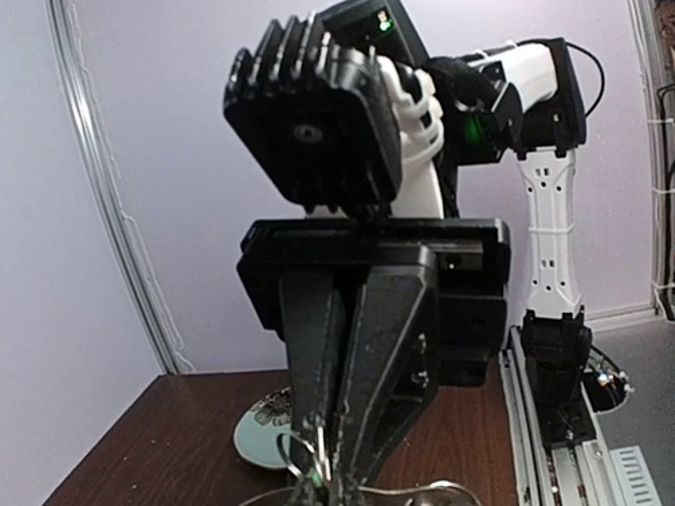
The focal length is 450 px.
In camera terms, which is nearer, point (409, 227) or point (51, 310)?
point (409, 227)

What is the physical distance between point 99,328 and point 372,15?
81.9 cm

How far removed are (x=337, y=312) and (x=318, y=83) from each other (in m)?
0.072

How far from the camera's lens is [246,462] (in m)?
0.598

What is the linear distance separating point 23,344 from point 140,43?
1.906 feet

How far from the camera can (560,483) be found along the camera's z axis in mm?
425

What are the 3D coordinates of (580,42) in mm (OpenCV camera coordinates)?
(377, -327, 580)

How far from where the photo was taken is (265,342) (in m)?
0.899

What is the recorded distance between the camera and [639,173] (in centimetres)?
62.4

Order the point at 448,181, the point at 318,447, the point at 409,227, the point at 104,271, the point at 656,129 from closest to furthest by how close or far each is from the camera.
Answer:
the point at 318,447 < the point at 409,227 < the point at 448,181 < the point at 656,129 < the point at 104,271

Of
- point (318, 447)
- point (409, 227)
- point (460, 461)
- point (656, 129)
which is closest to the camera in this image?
point (318, 447)

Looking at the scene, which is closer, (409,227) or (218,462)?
(409,227)

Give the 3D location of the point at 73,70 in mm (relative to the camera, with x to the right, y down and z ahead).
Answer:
(-541, -381, 770)

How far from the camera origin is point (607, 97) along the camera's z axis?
599mm

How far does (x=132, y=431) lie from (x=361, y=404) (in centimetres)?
76.9

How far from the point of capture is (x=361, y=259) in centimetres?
14.7

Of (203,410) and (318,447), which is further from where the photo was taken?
(203,410)

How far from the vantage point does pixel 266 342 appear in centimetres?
89.7

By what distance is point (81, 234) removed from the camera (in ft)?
2.589

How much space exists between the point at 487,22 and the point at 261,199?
48.6 cm

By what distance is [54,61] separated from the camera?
2.447 ft

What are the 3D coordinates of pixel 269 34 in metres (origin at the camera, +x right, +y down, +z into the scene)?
(-0.016, -0.052, 0.098)

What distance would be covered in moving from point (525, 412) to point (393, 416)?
0.501m
